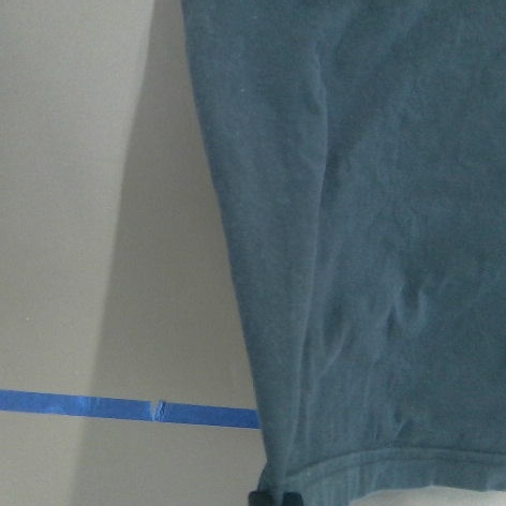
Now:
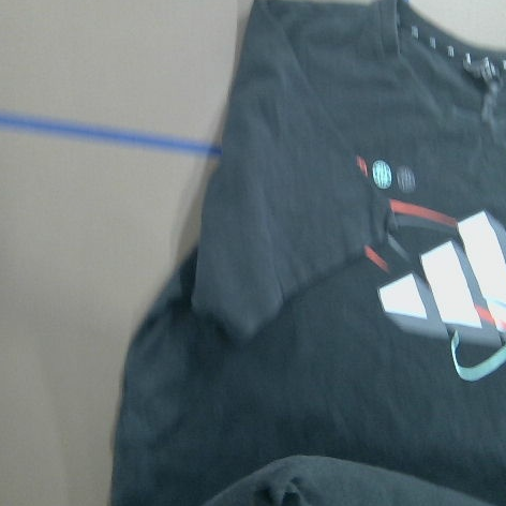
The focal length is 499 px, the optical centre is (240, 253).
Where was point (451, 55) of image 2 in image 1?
out of view
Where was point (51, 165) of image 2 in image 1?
out of view
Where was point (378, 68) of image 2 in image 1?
out of view
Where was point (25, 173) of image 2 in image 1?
out of view
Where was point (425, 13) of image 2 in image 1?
out of view
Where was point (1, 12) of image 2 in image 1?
out of view
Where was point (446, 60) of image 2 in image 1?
out of view
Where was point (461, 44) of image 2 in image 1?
out of view
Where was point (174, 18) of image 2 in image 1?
out of view
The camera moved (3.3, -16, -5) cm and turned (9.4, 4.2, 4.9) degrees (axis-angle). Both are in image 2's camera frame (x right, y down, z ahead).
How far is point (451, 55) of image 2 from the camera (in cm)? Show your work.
Match in image 1: out of view, so can't triangulate
Estimated depth ≈ 47.7 cm
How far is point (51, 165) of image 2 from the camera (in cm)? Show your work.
Match in image 1: out of view, so can't triangulate
Estimated depth ≈ 35.7 cm
